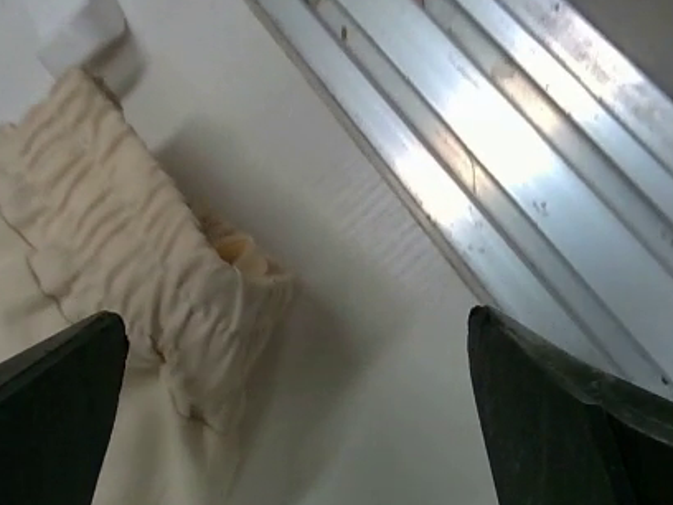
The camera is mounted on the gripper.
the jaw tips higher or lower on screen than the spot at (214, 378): Higher.
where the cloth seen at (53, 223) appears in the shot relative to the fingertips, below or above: Above.
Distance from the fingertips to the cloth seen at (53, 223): 8.7 centimetres.
